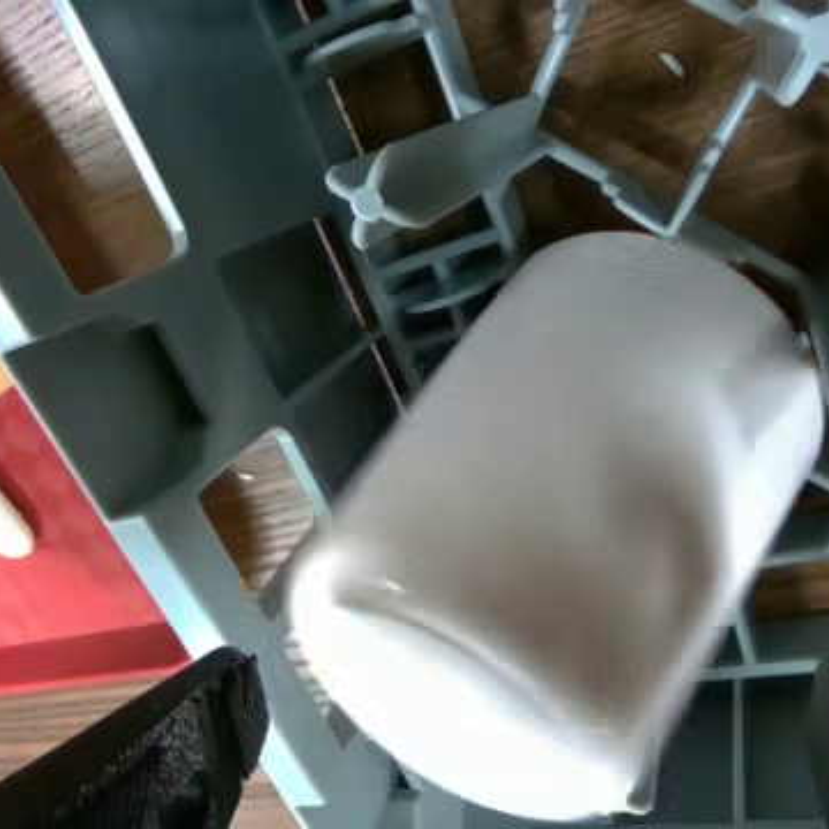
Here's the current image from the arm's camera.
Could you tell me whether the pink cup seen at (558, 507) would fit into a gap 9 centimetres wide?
yes

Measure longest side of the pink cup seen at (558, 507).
10.1 centimetres.

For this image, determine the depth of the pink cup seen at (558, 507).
The depth is 10.3 centimetres.

